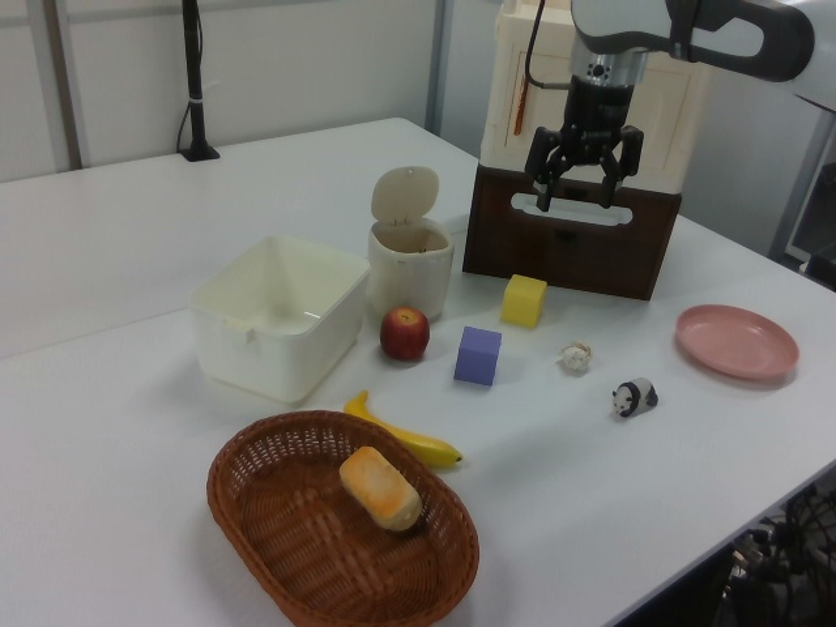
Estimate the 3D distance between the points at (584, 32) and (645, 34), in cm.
7.1
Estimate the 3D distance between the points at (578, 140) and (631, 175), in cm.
10.2
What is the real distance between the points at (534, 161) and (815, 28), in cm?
39.1
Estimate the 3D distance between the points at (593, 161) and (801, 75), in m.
0.351
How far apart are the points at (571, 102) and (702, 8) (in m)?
0.268
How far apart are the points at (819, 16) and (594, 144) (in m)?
0.360
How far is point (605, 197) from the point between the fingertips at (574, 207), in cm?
4.4
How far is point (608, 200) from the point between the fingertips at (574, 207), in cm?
4.5
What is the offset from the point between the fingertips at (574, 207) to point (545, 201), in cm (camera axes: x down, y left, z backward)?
-0.3, 4.2, 2.8
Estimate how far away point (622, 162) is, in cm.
102.9
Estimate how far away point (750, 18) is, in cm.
65.8
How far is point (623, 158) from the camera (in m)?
1.026
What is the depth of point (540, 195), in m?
1.000
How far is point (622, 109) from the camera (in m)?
0.934
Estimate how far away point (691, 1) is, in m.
0.694
